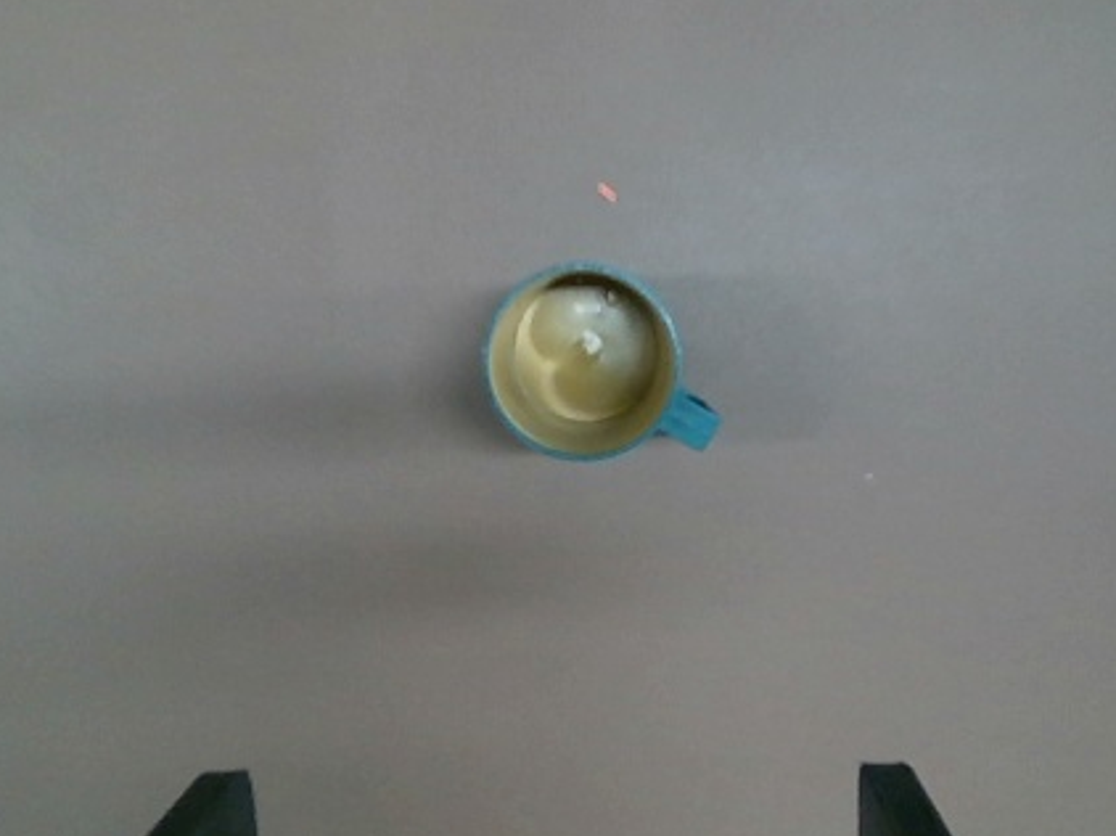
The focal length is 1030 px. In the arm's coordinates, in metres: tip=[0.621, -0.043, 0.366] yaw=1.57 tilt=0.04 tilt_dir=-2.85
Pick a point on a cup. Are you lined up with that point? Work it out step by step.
Cup: pixel (588, 366)
Where the gripper would land: (605, 471)
Gap right in the image ~ -0.008 m
Gap up in the image ~ 0.054 m
Image right, in the arm's axes = (cos(yaw), sin(yaw)) = (cos(1.57), sin(1.57)) = (0.001, 1.000)
Image up, in the arm's axes = (-sin(yaw), cos(yaw)) = (-1.000, 0.001)
Move = gap right * image right + gap up * image up = -0.008 * (0.001, 1.000) + 0.054 * (-1.000, 0.001) = (-0.054, -0.008) m
New position = tip + move = (0.621, -0.043) + (-0.054, -0.008) = (0.567, -0.051) m
Length of the move = sqrt((-0.054)**2 + (-0.008)**2) = 0.055 m
Lined up (within 0.02 m)? 0.055 >= 0.02, so no
